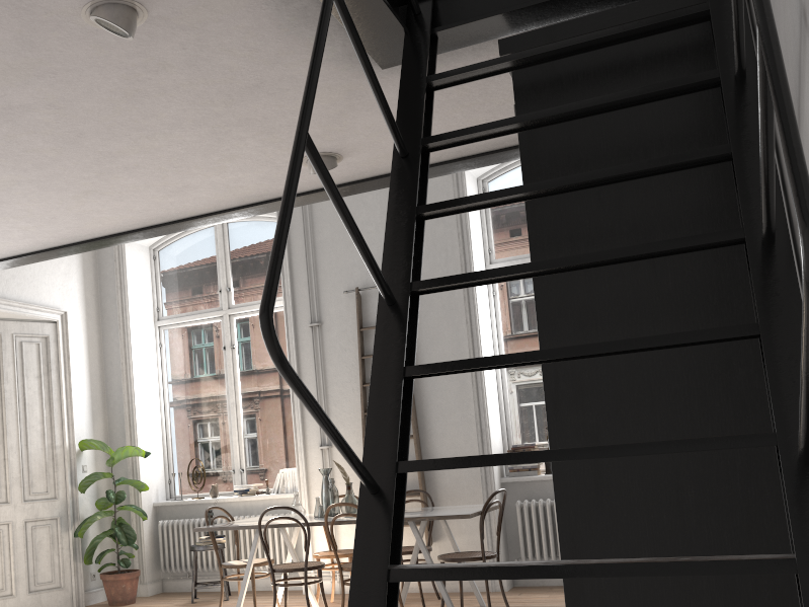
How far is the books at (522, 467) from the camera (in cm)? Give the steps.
Edge pixels: (508, 469), (540, 467)
True size ≈ 28.9 cm
Size in the image = √((540 - 508)² + (469 - 467)²) = 32 px
Focal length ≈ 900 px
Depth = focal length × true size / size in the image = 900 × 28.9 / 32 = 812.8 cm
